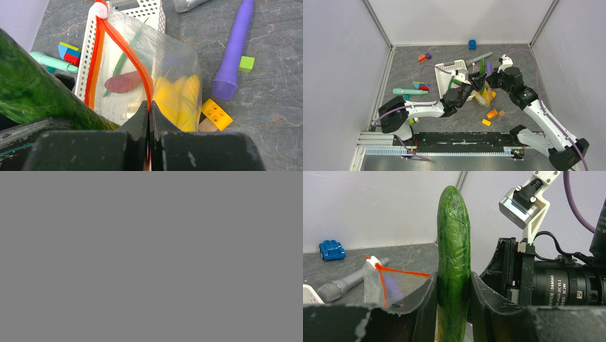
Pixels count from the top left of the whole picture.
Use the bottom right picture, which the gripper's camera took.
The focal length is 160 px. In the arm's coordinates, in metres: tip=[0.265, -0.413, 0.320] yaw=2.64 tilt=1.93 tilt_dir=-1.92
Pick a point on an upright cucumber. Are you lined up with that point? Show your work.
Upright cucumber: at (453, 235)
Going straight down, the gripper lands at: (454, 276)
Offset right in the image: about -0.017 m
Offset up in the image: about -0.008 m, after correcting for the viewing angle (in raw pixels, the point is above the landing spot)
Image right, in the arm's axes = (cos(yaw), sin(yaw)) = (cos(2.64), sin(2.64)) = (-0.877, 0.481)
Image up, in the arm's axes = (-sin(yaw), cos(yaw)) = (-0.481, -0.877)
Move = offset right * image right + offset up * image up = -0.017 * (-0.877, 0.481) + (-0.008) * (-0.481, -0.877) = (0.019, -0.001) m
Target = tip + move = (0.265, -0.413) + (0.019, -0.001) = (0.284, -0.414) m
Length of the move = sqrt(0.019^2 + (-0.001)^2) = 0.019 m
Lined up (within 0.02 m)? 0.019 < 0.02, so yes
